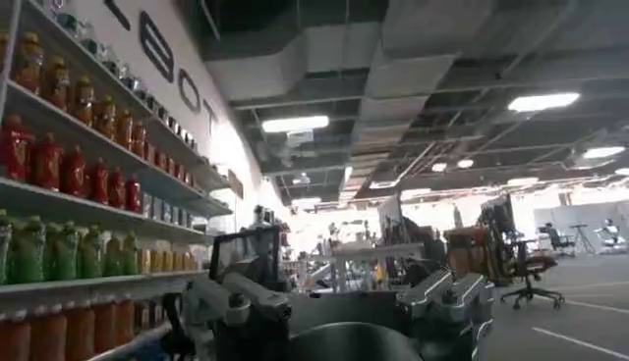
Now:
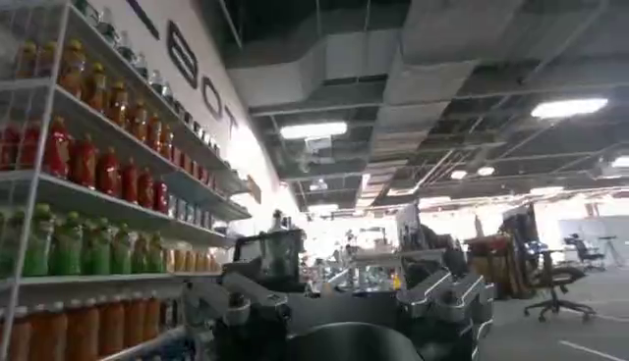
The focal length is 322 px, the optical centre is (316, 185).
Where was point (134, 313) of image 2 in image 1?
[106, 317]
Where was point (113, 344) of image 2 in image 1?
[83, 350]
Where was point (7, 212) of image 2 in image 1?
out of view
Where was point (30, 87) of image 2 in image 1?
out of view
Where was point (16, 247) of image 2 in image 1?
out of view
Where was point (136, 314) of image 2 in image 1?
[108, 318]
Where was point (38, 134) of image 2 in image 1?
out of view
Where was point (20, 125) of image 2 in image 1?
out of view
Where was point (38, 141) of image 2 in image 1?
out of view
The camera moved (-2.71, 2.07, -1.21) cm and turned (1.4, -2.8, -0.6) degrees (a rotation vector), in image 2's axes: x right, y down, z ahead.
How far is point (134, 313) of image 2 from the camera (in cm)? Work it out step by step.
Same point in image 1: (106, 317)
Lens distortion: small
With the camera's turn undone = (106, 317) rotated by (-1.4, 2.8, 0.6) degrees = (124, 320)
Shift in x = 124 - 134 = -10 px
Pixels from centre = 124 - 316 = -192 px
Depth = (focal length * move right - pixels from centre * move ahead) / shift = (322 * (-2.71) - (-192) * (-1.21)) / (-10) = (-872.62 - 232.32) / (-10) = -1104.94 / (-10) = 110.5 cm
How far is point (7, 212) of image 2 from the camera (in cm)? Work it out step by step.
Same point in image 1: out of view, so can't triangulate
Depth: about 76.6 cm
